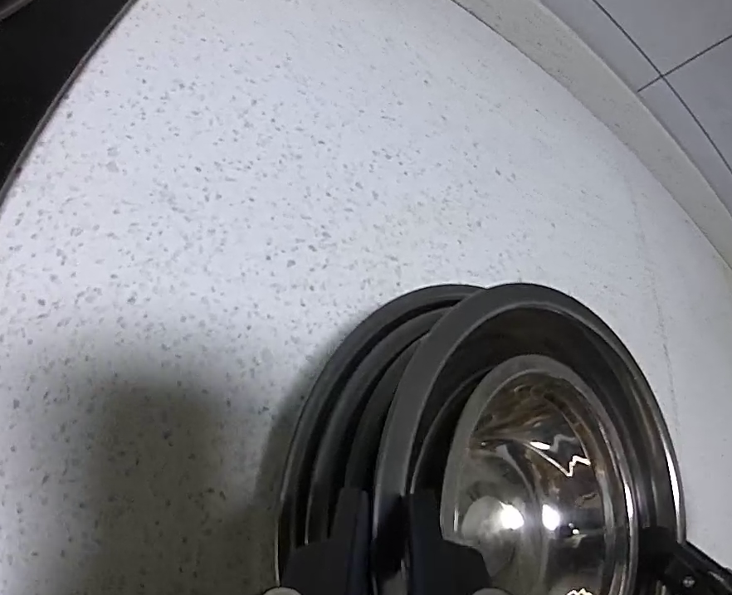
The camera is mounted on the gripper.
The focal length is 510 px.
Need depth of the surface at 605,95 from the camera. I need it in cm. Maybe 46.0cm.
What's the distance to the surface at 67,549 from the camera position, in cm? I'd estimate 11.1cm.
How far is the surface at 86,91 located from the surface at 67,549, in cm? Around 16.5cm, point to point.
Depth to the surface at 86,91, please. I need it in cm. Approximately 17.0cm.
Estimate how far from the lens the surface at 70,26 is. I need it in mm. 170mm from the camera.
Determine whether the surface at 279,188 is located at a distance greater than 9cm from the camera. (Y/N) Y.
